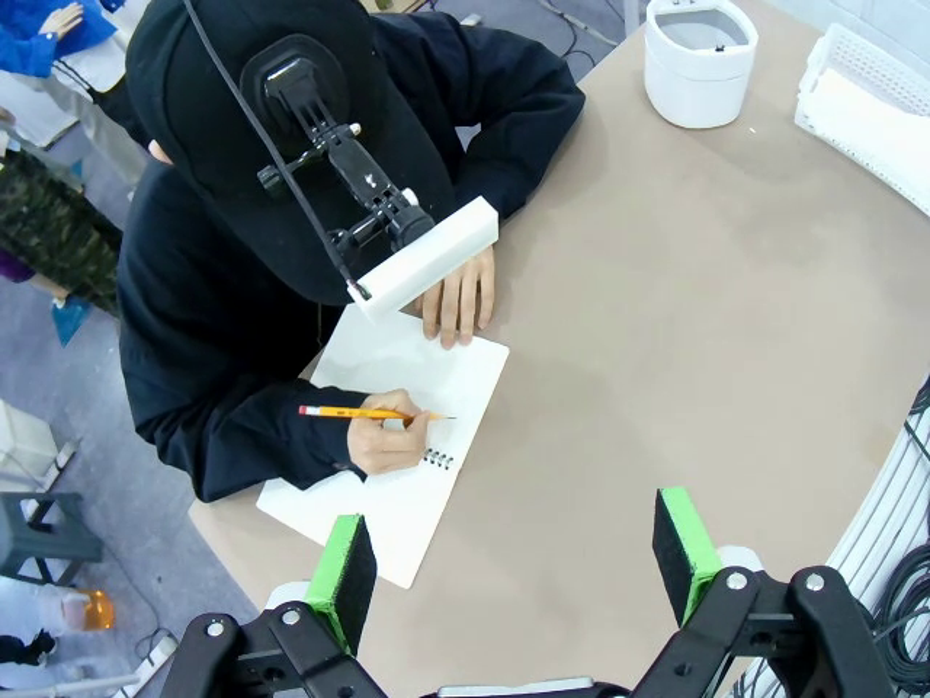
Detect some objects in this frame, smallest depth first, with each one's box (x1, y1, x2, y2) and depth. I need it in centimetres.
1. white plastic container: [644, 0, 759, 128]; 48.2 cm
2. white spiral notebook: [257, 305, 509, 589]; 53.7 cm
3. orange bottle: [77, 589, 115, 631]; 141.8 cm
4. white plastic container: [0, 401, 58, 481]; 152.5 cm

